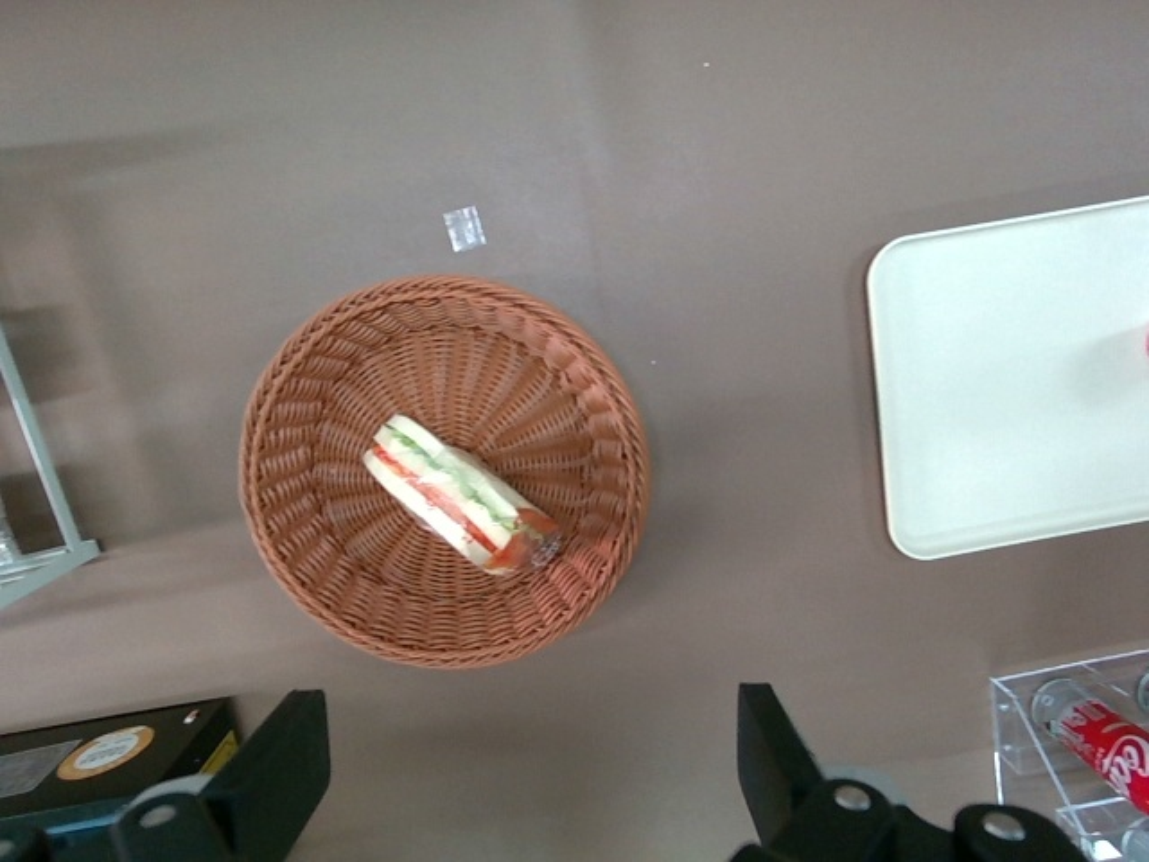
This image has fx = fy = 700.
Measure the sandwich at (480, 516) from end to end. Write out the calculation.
Actual size ≈ 16.5 cm
Opposite edges: (375, 433), (541, 564)
Size in the image = √((541 - 375)² + (564 - 433)²) = 211 px
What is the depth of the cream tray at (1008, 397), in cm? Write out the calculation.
Actual size ≈ 26.3 cm
Opposite edges: (1005, 221), (1033, 540)
Size in the image = √((1033 - 1005)² + (540 - 221)²) = 320 px
Distance from the camera = focal length × actual size / size in the image = 700 × 26.3 / 320 = 57.5 cm
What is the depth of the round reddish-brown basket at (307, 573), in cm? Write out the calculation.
Actual size ≈ 29.4 cm
Opposite edges: (239, 472), (647, 472)
Size in the image = 647 - 239 = 408 px
Distance from the camera = focal length × actual size / size in the image = 700 × 29.4 / 408 = 50.4 cm
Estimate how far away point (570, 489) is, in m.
0.552
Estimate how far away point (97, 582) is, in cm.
56.9
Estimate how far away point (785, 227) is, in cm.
53.5
